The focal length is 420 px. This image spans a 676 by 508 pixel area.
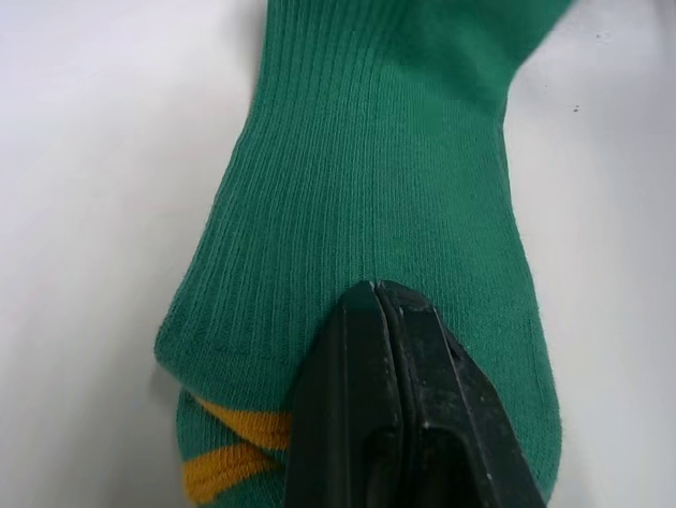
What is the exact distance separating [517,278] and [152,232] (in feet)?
0.330

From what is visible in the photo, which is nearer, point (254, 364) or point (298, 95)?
point (254, 364)

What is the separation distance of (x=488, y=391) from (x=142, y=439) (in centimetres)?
7.7

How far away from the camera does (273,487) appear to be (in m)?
0.077

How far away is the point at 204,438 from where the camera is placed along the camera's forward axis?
0.267 feet

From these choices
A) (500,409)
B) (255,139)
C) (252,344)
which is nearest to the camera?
(500,409)

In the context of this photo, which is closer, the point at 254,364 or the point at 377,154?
the point at 254,364

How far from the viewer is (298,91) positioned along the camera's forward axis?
0.401 ft

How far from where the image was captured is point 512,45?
0.139 metres

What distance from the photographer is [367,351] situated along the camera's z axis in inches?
2.56

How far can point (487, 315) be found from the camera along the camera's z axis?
0.102 metres

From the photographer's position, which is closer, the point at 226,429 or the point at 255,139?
the point at 226,429

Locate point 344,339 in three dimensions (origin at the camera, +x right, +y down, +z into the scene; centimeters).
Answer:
(0.1, 1.4, 6.8)

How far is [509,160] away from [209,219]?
10.2 cm

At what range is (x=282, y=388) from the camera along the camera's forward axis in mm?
81

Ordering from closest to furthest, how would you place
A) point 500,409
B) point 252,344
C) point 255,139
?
point 500,409 < point 252,344 < point 255,139

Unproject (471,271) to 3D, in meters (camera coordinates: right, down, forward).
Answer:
(0.034, 0.004, 0.106)

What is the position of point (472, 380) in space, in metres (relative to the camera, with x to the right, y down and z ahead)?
(0.020, 0.019, 0.064)

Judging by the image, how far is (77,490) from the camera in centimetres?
8.8

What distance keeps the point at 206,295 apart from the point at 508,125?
0.386 ft

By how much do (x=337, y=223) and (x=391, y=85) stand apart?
5.3 cm

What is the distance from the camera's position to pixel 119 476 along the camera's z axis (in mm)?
91

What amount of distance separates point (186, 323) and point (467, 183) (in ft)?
0.279
